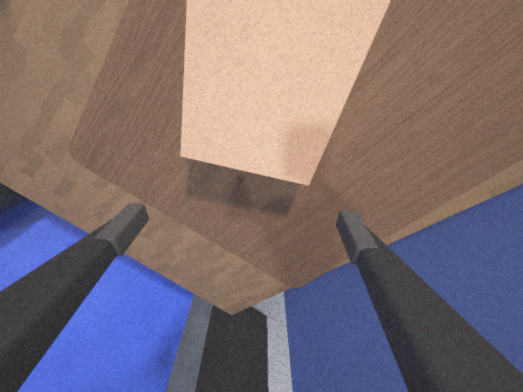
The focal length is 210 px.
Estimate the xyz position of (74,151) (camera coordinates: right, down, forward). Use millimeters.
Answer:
(-212, -50, 238)

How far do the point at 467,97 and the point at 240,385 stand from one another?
6.287 ft

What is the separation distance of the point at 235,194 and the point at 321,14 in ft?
0.63

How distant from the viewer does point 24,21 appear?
175 millimetres

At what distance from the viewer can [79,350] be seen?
1.209 feet

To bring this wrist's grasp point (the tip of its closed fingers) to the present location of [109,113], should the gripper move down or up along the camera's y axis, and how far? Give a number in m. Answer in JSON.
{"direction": "up", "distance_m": 0.092}

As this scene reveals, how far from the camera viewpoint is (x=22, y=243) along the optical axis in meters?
0.39

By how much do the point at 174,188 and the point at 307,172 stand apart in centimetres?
16.7

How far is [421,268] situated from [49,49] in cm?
67.9

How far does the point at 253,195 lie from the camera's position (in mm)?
270

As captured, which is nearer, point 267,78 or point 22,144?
point 267,78

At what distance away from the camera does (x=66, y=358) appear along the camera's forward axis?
0.35 m

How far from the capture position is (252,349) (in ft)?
5.57

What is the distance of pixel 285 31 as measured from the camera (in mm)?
144

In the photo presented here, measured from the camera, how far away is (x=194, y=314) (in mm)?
1500

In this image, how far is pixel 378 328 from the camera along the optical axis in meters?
0.45

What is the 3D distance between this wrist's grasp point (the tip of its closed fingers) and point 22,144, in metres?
0.31

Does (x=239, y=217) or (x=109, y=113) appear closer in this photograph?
(x=109, y=113)

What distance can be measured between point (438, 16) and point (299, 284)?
0.38 m

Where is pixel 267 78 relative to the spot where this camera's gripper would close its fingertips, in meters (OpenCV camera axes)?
(0.012, -0.097, 0.078)

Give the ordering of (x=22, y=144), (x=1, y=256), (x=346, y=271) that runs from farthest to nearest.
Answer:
(x=346, y=271), (x=1, y=256), (x=22, y=144)

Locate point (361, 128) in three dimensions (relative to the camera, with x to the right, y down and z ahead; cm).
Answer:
(10.5, -7.2, 22.1)

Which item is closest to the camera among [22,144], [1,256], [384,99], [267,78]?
[267,78]

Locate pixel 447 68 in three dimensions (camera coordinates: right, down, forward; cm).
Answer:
(16.9, -11.6, 19.1)

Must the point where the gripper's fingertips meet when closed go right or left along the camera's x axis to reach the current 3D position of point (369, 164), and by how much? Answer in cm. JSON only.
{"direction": "right", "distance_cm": 13.3}

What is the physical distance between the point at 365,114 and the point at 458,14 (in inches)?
3.70

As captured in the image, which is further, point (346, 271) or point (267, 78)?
point (346, 271)
